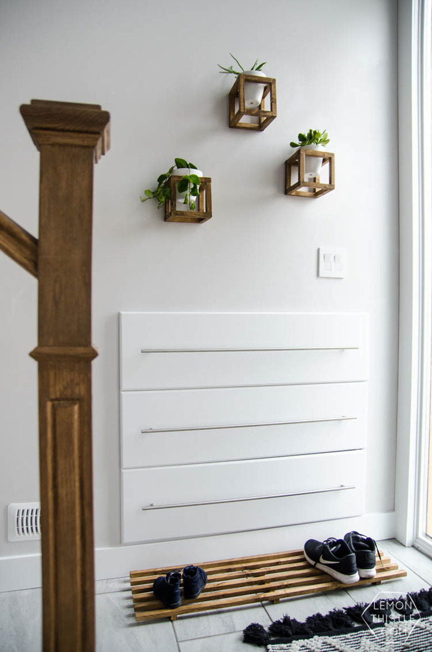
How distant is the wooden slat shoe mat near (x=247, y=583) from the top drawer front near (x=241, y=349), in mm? About 807 millimeters.
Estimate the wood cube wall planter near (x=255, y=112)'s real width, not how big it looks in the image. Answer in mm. About 168 millimeters.
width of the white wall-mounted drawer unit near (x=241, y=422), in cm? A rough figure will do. About 93 centimeters.
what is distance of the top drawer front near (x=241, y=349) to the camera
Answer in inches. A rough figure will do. About 90 inches.
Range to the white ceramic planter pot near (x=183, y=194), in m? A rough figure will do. About 2.14 meters.
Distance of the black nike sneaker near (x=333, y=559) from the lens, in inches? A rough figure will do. About 85 inches.
